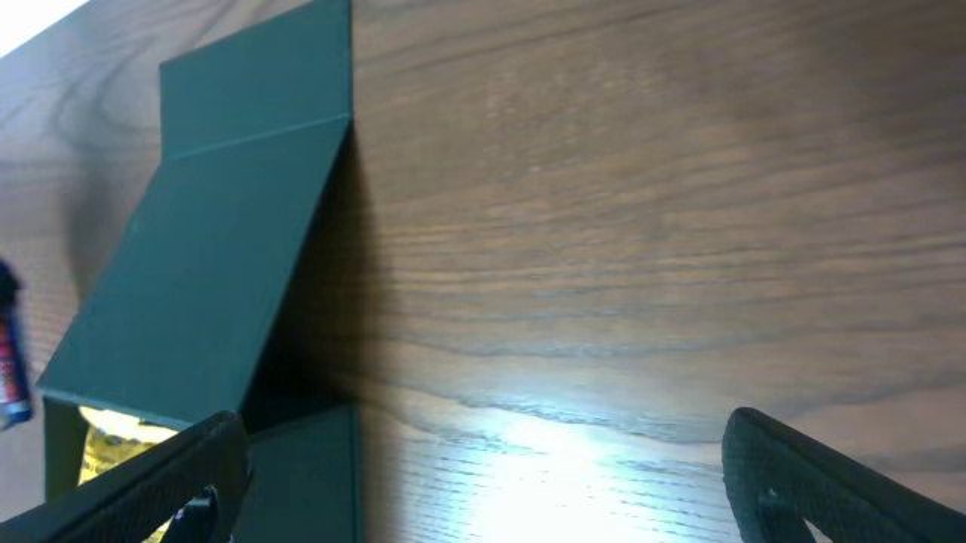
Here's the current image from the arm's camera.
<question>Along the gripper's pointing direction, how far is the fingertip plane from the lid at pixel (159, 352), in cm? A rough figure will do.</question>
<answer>15</answer>
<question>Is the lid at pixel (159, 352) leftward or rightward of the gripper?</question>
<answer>left</answer>
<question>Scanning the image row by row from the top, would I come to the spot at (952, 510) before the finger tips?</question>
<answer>no</answer>
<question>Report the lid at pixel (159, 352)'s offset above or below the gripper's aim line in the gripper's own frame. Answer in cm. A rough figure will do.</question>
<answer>down 8</answer>
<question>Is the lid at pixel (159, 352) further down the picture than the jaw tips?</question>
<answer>no</answer>
